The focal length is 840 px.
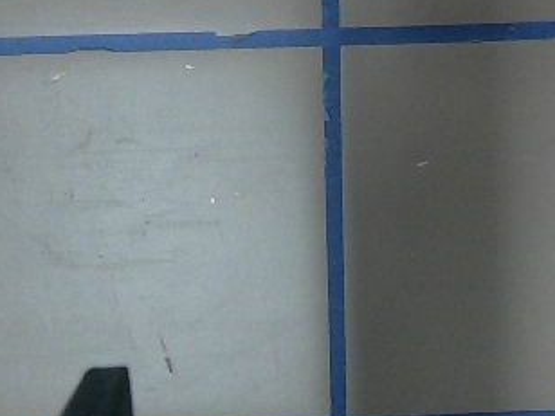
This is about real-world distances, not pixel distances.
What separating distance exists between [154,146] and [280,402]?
0.575 feet

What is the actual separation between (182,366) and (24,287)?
0.344ft

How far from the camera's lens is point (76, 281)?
0.506m

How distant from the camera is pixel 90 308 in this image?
511mm

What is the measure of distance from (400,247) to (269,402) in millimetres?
127

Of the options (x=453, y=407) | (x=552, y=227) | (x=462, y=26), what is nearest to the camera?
(x=462, y=26)

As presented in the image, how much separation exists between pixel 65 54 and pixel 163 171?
0.084 m

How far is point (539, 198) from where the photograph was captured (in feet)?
1.585

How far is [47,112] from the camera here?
47.9 centimetres

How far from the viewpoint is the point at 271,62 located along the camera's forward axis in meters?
0.467

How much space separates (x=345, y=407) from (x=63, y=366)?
17.3cm

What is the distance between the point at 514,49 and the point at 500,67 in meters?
0.013

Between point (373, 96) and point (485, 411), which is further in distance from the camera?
point (485, 411)

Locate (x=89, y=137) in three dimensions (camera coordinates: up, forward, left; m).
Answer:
(0.040, 0.483, 0.106)

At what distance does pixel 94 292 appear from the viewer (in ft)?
1.667

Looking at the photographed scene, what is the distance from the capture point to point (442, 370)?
0.514 meters

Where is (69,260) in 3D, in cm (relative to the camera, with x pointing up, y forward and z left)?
(-3.0, 50.3, 12.1)

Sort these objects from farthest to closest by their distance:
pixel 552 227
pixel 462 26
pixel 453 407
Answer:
pixel 453 407
pixel 552 227
pixel 462 26

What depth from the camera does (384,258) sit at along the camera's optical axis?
1.628 ft

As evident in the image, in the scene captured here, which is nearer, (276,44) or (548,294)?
(276,44)

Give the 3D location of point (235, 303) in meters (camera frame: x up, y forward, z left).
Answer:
(-0.057, 0.507, 0.025)

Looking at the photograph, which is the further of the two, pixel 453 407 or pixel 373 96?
pixel 453 407

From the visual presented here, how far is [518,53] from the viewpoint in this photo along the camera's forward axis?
1.512 ft
